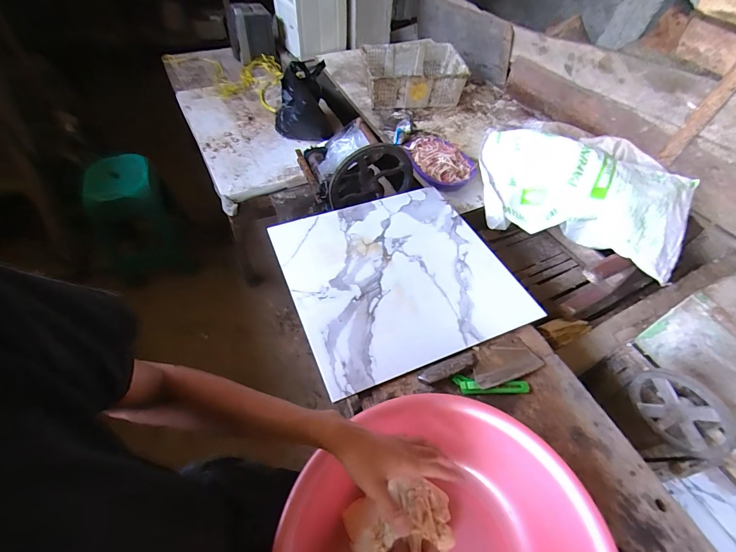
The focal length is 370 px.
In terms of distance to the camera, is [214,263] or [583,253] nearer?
[583,253]

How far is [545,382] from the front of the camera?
2.342 ft

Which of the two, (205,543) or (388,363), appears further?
(388,363)

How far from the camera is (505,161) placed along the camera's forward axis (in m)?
1.338

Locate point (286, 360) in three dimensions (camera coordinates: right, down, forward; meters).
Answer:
(-0.351, 0.365, 1.581)

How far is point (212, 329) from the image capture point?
161.1 cm

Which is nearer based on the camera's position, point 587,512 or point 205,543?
point 205,543

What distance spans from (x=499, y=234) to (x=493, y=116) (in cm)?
65.3

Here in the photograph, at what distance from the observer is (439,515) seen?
528mm

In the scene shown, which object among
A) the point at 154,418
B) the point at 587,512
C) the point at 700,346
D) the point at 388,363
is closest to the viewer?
the point at 154,418

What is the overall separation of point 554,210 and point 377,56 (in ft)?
4.036

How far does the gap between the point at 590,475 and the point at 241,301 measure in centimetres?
153.7

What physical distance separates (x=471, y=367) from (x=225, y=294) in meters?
1.428

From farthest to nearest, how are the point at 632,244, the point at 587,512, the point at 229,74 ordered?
the point at 229,74, the point at 632,244, the point at 587,512

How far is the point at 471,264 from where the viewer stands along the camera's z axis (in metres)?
0.885

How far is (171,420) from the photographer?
413mm

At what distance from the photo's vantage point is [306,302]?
0.794 metres

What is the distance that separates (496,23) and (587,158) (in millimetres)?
1061

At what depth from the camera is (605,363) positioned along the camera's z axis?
1.006 m

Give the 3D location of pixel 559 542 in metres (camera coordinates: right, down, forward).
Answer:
(0.259, 0.361, 0.496)

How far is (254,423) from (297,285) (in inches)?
16.64

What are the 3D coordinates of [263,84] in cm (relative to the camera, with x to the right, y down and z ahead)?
(-52.7, -96.8, 185.8)

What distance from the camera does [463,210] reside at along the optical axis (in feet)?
4.386
